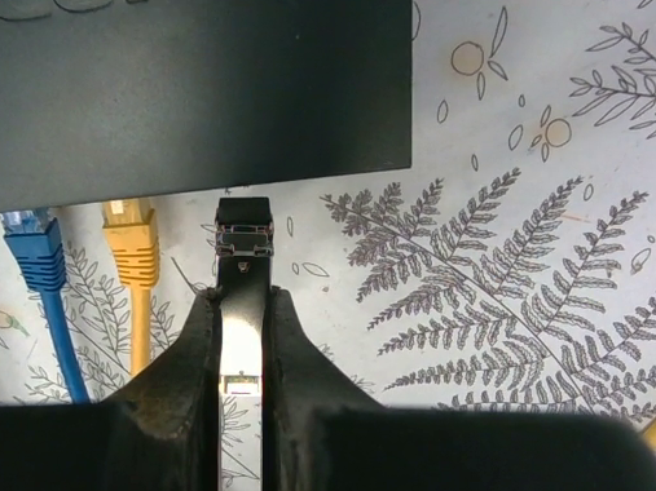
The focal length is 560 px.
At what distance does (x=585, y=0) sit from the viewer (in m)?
0.140

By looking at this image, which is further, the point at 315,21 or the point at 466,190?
the point at 466,190

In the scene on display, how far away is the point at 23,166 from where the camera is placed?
124 millimetres

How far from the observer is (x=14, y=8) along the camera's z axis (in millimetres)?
105

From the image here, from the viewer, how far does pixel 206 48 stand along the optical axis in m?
0.113

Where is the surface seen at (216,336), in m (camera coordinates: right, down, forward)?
(-0.022, 0.018, 0.107)

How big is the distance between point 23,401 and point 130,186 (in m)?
0.128

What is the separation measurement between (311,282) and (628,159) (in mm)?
95

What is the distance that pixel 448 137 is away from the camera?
0.514 ft

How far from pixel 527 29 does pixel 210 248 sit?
0.342ft

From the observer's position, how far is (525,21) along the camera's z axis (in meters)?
0.141

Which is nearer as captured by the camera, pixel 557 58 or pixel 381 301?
pixel 557 58

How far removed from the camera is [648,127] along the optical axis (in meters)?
0.159

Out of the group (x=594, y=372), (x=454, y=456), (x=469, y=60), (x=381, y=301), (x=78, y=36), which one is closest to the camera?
(x=454, y=456)

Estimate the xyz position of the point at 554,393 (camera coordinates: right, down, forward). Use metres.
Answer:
(0.080, 0.053, 0.216)

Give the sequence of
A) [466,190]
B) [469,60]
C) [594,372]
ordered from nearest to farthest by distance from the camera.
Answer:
1. [469,60]
2. [466,190]
3. [594,372]

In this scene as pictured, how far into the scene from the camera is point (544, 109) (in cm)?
15.4

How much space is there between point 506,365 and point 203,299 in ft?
0.402

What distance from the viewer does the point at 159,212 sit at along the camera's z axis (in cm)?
16.2

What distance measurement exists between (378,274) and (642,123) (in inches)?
3.21

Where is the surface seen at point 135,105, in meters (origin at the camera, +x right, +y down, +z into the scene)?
(-0.043, -0.031, 0.118)

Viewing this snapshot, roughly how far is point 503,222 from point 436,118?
41 millimetres
